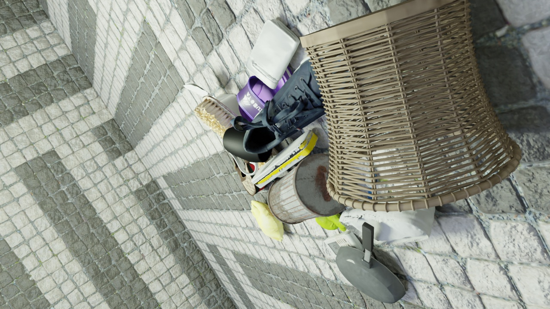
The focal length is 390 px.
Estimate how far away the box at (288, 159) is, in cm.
89.2
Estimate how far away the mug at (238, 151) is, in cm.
91.6
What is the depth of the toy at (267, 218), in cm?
128.3
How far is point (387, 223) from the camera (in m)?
0.716
